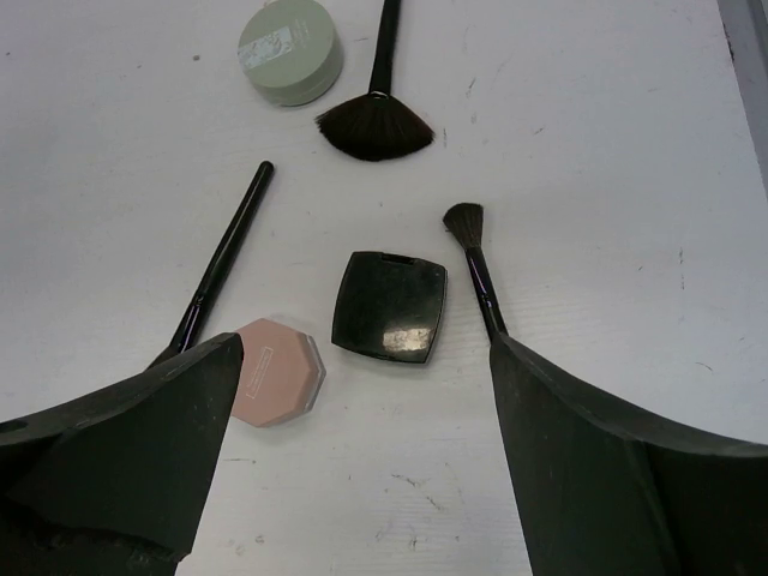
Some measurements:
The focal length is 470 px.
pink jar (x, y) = 274,372
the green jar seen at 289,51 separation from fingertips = 27.9 centimetres
